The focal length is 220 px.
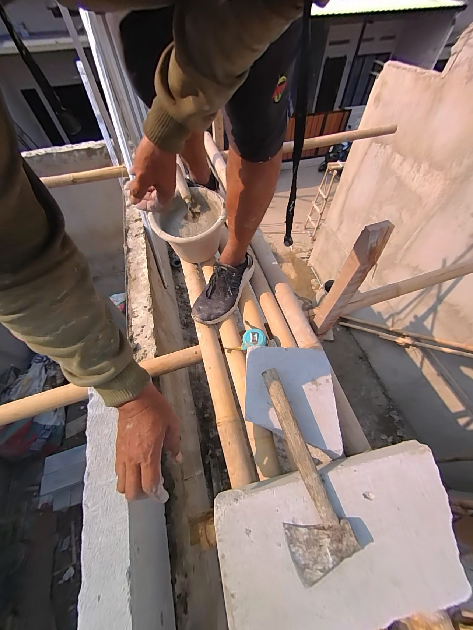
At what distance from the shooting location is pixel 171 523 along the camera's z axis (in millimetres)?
535

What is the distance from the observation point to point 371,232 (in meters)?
0.434

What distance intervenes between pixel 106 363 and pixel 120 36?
2.102 feet

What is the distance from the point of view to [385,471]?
1.371 ft

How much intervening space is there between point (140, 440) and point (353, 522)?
0.390 meters

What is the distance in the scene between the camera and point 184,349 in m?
0.705

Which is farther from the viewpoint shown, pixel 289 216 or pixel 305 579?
pixel 305 579

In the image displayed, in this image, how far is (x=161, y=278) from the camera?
122.2cm

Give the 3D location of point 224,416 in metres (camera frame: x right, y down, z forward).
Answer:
(-0.031, 0.253, 0.556)

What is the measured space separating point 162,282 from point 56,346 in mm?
989

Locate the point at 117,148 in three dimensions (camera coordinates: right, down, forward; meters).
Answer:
(-0.779, -1.087, 1.463)

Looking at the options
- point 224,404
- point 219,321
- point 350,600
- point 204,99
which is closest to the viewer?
point 204,99

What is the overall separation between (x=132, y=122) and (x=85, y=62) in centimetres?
30.9

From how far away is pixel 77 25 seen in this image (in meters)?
1.148

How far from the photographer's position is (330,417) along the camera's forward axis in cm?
48.4

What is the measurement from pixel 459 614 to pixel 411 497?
194 millimetres

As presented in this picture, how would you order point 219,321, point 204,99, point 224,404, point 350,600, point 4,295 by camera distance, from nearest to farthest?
point 4,295 < point 204,99 < point 350,600 < point 224,404 < point 219,321

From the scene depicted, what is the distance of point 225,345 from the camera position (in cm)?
66.3

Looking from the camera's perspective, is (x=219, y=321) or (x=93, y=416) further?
(x=219, y=321)

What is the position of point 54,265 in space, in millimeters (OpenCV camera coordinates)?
(-216, -59, 265)

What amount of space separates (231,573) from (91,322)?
17.77 inches

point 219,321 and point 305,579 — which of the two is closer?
point 305,579

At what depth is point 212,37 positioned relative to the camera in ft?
0.839
